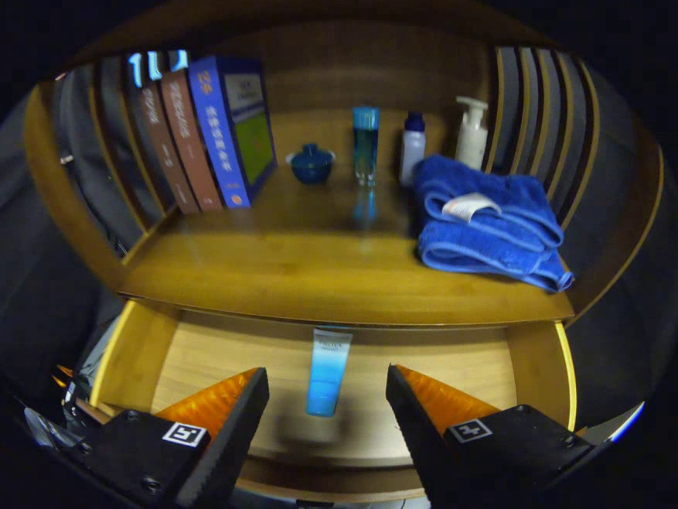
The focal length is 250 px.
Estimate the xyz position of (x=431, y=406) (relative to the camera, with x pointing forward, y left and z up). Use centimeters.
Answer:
(8.6, -4.2, -7.4)

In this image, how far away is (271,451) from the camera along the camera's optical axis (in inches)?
7.44

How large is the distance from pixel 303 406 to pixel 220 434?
0.212 metres

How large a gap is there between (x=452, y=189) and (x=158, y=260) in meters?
0.352

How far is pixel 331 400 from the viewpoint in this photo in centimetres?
22.6

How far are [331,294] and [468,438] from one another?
7.16 inches

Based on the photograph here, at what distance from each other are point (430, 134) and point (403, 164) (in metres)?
0.116

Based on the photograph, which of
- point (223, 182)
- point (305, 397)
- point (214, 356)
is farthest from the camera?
point (223, 182)

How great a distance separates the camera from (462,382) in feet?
0.801

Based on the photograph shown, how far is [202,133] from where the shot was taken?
0.253 meters

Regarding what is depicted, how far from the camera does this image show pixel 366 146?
0.330 meters

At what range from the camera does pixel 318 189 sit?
37.7 cm

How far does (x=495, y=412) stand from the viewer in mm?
62

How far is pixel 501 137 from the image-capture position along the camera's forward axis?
33.0 centimetres

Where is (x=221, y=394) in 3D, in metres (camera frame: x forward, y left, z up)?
(0.095, 0.057, -0.077)

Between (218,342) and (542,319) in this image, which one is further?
(218,342)

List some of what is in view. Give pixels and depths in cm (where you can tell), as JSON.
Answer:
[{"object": "folded blue towel", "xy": [487, 227], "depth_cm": 20.4}, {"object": "small blue lidded jar", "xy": [312, 164], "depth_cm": 34.6}, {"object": "pump bottle", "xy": [471, 133], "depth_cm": 29.5}, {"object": "tall blue bottle", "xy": [366, 145], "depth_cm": 32.9}, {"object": "blue-and-white tube", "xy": [328, 373]}, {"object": "wooden drawer", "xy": [151, 355], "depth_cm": 24.2}]

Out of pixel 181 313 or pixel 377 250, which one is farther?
pixel 181 313
